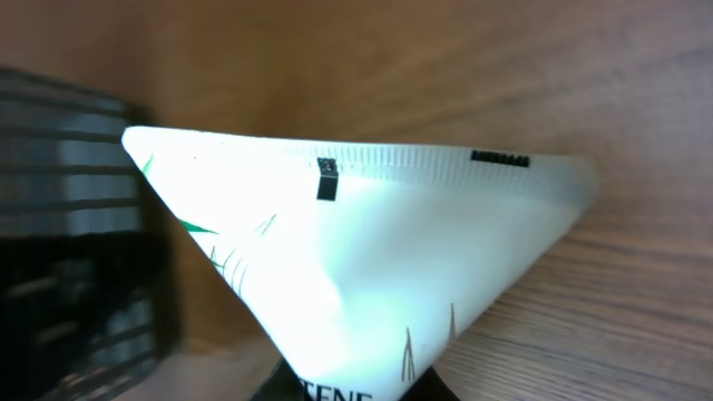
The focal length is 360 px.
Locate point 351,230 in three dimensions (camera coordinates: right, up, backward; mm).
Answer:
(0, -7, -77)

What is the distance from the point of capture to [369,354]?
6.5 centimetres

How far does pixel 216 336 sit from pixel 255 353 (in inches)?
2.84

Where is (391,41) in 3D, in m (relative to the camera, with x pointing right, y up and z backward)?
(0.028, 0.114, -0.262)

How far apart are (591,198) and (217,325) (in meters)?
0.396

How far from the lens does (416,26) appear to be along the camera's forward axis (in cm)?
25.0

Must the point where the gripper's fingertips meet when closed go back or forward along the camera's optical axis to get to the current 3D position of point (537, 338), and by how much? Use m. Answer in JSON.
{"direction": "forward", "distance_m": 0.124}

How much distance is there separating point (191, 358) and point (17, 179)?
0.280 metres

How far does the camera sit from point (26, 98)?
34.5 cm

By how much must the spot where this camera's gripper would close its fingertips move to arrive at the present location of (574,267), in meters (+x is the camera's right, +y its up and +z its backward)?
(0.126, -0.004, -0.110)

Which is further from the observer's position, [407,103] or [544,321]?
[407,103]

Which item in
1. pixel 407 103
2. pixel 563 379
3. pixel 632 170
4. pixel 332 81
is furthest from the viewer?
pixel 332 81

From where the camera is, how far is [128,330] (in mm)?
401

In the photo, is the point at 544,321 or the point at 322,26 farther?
the point at 322,26

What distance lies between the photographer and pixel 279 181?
0.287ft

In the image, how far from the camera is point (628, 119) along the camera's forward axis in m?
0.185

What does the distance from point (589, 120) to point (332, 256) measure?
0.615 feet

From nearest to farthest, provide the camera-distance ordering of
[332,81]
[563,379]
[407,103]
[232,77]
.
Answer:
[563,379]
[407,103]
[332,81]
[232,77]

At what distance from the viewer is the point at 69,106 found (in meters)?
0.375

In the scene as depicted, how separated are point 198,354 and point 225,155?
17.56 inches

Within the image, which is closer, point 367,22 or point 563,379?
point 563,379

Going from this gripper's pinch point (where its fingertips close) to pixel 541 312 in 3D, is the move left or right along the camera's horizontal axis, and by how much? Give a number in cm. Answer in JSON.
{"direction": "right", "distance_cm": 11.4}

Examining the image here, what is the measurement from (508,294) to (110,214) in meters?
0.404

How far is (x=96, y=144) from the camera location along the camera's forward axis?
15.38 inches

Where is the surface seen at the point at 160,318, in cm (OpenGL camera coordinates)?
(-23.6, -14.6, -43.9)

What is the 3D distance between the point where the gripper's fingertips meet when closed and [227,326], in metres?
0.364

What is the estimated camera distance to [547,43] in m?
0.204
